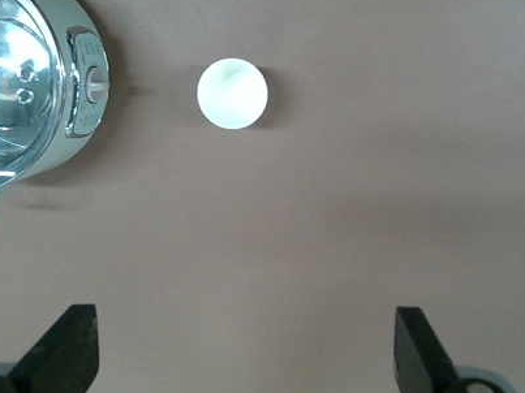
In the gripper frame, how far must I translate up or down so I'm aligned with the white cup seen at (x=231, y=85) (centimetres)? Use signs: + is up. +9.1
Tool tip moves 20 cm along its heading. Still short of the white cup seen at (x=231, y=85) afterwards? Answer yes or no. Yes.
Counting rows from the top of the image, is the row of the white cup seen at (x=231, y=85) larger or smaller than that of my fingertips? Smaller.
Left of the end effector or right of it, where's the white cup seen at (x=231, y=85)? left
